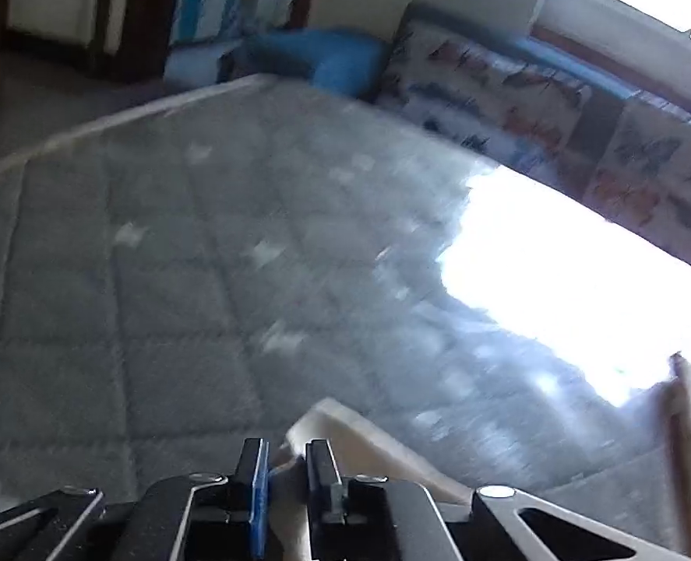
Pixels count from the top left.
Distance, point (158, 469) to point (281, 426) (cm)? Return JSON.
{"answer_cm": 5.4}
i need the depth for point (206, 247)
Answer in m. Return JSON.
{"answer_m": 0.313}
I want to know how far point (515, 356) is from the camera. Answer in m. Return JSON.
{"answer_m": 0.315}
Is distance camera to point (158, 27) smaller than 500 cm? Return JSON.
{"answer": true}
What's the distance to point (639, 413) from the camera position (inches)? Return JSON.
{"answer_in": 12.1}
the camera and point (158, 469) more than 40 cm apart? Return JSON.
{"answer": false}
